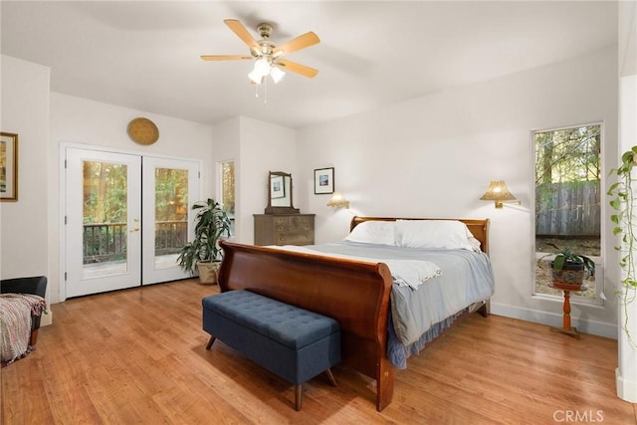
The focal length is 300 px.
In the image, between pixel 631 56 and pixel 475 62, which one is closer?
pixel 631 56

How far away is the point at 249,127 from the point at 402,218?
278 centimetres

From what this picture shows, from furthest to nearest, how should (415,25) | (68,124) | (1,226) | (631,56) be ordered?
(68,124) > (1,226) > (415,25) > (631,56)

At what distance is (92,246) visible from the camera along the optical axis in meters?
4.18

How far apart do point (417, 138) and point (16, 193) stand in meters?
4.49

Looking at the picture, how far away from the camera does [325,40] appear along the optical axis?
2633 mm

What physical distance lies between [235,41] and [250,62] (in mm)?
393

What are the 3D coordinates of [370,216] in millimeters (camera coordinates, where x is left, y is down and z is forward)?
(-777, 59, 4508)

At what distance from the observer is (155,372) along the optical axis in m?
2.24

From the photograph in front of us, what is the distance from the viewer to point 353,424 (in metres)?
1.70

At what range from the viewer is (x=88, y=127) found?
162 inches

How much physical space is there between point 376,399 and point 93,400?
1788 mm

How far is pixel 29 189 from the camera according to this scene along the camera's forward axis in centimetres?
307

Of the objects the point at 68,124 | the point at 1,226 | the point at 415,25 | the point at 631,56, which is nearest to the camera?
the point at 631,56

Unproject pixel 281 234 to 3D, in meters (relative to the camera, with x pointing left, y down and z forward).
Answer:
(0.57, 0.34, 4.66)

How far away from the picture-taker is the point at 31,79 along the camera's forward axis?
3.08 metres

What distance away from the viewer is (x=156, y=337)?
283cm

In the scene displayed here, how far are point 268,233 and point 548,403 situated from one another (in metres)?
3.60

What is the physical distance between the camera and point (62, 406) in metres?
1.86

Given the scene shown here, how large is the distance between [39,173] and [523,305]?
5275 millimetres

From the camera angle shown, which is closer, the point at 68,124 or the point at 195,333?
the point at 195,333

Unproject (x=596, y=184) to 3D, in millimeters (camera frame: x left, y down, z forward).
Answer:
(-2726, -273, 2971)

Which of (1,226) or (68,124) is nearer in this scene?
(1,226)
